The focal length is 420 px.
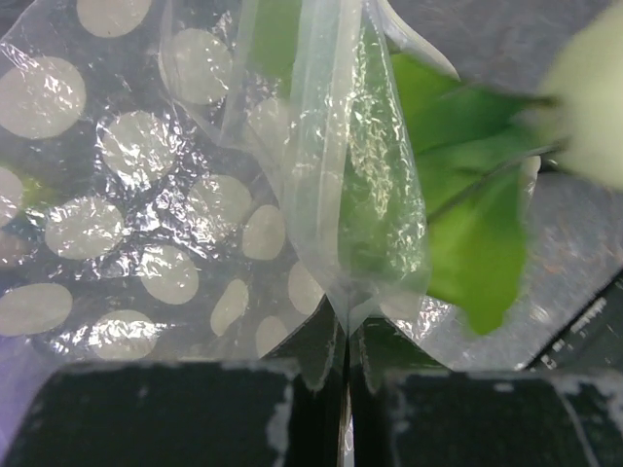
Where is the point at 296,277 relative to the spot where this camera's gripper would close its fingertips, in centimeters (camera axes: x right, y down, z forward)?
(-2.3, 1.1, 14.1)

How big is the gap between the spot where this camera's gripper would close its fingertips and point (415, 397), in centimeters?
11.7

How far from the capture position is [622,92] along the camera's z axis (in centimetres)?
8.5

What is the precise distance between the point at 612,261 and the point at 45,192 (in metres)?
0.436

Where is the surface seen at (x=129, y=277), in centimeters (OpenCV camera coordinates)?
(-11.8, 2.9, 28.8)

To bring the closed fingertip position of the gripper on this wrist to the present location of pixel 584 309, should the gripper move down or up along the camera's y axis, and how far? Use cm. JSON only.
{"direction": "down", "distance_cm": 4.4}

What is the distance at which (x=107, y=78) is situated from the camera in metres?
0.311

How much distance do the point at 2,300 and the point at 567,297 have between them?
1.311ft

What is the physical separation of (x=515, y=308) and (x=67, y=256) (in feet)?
1.048

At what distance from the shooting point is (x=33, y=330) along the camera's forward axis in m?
0.277

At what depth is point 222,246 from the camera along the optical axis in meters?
0.295

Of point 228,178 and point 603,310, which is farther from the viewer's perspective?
point 603,310

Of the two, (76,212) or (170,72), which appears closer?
(76,212)

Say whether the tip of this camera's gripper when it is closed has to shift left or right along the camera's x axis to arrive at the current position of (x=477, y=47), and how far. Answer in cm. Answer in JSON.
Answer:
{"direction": "right", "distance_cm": 13.3}

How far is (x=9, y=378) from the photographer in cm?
27.1

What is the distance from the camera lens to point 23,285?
28.0 centimetres

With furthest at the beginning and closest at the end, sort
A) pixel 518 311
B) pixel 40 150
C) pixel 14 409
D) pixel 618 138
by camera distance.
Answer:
pixel 518 311, pixel 40 150, pixel 14 409, pixel 618 138

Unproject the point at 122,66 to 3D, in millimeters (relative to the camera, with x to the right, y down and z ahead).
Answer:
(-134, -119, 314)

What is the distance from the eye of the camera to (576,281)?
327mm

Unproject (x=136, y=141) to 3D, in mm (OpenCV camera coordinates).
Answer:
(-121, -64, 306)

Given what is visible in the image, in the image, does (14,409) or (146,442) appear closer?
(146,442)

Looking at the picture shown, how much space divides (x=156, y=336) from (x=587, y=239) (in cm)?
34.5

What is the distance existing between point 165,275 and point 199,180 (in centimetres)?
6.8

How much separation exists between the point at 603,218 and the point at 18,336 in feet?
1.461

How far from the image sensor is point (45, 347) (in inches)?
10.90

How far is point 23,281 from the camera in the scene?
0.280m

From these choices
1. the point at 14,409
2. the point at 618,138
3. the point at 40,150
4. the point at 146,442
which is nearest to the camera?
the point at 146,442
